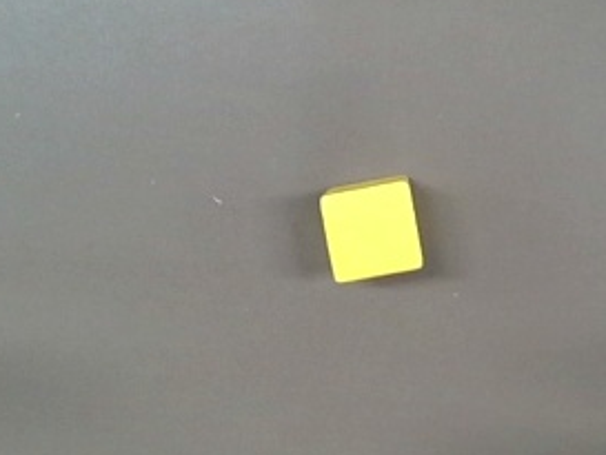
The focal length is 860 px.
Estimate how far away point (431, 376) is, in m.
0.528
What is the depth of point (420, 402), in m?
0.530
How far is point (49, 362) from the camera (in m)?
0.537
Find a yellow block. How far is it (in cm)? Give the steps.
Position in the image: (369, 218)
Opposite edges: (363, 182), (379, 276)
Size in pixels = √((379 − 363)² + (276 − 182)²) = 95 px
Real size ≈ 5.2 cm
Distance = focal length × real size ÷ size in pixels = 860 × 5.2 ÷ 95 = 47.1 cm
